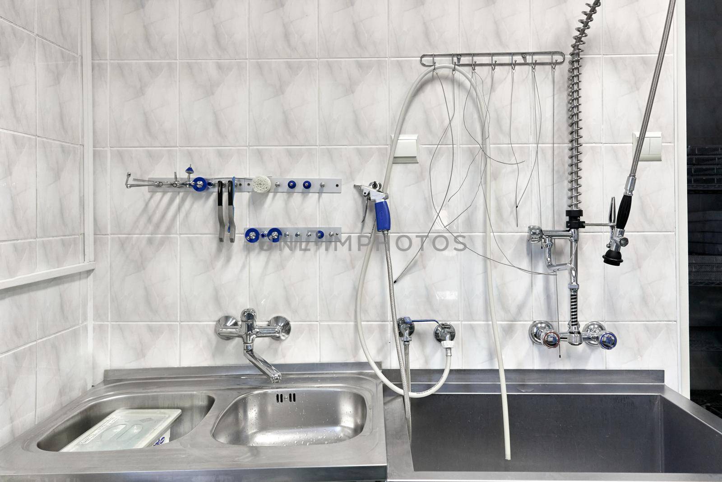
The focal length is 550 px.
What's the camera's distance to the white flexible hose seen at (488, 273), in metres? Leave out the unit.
1.367
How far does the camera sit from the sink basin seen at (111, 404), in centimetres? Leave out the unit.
133.2
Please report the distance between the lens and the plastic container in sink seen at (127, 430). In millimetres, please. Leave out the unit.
1205
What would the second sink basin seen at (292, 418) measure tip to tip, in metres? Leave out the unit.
0.372
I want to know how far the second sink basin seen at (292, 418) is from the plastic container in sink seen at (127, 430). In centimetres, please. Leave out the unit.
37.0
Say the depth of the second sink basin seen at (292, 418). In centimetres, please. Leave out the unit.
134.3
